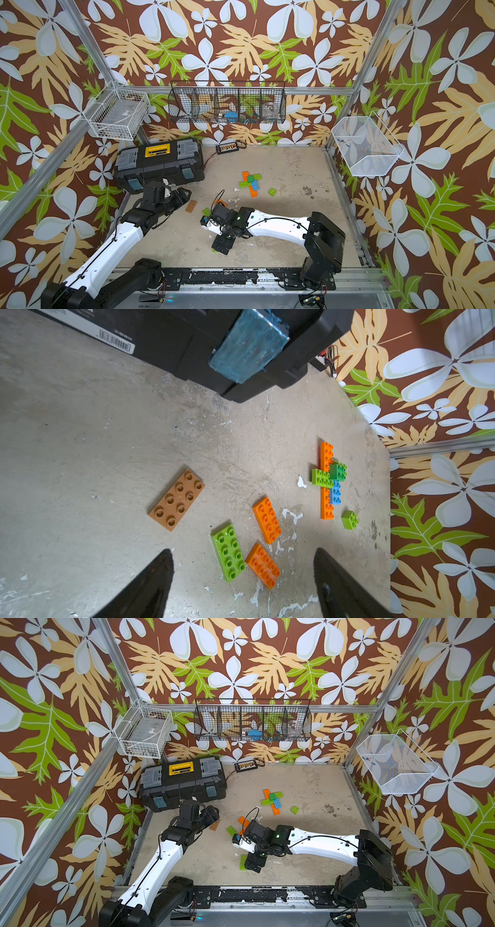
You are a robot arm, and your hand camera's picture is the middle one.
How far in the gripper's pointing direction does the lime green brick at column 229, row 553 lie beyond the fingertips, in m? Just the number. 0.092
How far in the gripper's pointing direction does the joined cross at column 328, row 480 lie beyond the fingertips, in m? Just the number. 0.254
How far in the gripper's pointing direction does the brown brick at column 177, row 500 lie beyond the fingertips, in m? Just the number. 0.098
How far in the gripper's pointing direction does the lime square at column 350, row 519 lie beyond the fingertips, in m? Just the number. 0.255
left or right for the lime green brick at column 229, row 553 left
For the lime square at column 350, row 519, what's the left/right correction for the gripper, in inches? 10.1 to the right
